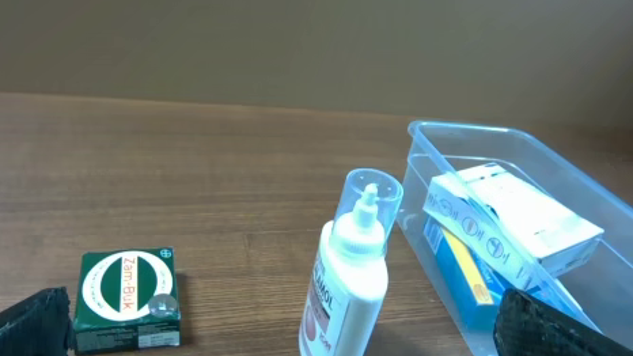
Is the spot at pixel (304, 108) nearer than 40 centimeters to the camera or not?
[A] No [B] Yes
A

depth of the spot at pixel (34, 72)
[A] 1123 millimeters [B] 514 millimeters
B

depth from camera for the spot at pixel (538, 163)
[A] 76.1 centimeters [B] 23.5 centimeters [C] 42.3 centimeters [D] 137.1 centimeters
C

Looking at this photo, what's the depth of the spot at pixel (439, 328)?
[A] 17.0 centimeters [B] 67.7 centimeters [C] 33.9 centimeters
C

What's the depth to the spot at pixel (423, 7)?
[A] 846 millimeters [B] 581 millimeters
B

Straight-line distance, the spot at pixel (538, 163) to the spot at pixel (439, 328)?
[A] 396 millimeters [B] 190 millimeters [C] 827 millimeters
B

